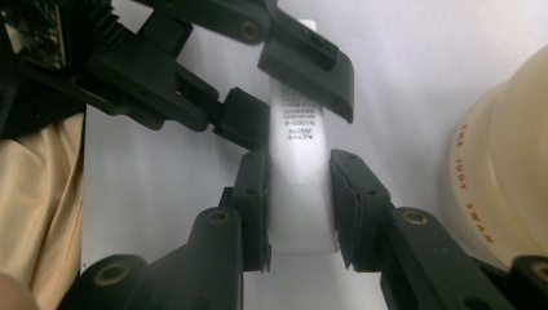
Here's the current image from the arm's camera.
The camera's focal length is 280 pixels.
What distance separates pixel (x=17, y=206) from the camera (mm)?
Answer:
243
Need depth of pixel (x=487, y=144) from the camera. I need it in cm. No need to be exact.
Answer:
11
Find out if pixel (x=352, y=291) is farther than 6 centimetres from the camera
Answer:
Yes
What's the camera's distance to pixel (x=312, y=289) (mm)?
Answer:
138
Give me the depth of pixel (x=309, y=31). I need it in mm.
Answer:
84
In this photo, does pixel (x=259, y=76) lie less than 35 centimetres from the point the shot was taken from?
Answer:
Yes
